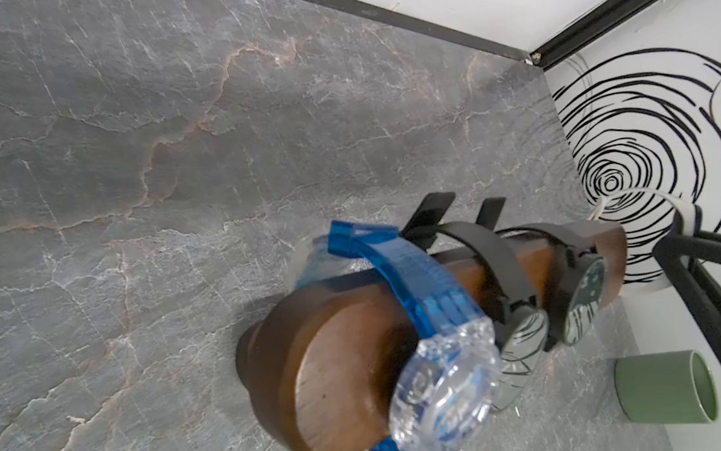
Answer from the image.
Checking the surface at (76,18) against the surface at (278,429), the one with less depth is the surface at (278,429).
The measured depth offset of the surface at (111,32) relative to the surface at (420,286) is 139 millimetres.
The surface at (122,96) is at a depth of 254 millimetres.
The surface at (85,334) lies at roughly 202 millimetres from the camera.
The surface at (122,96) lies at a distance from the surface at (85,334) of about 134 millimetres.
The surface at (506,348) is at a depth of 151 millimetres.
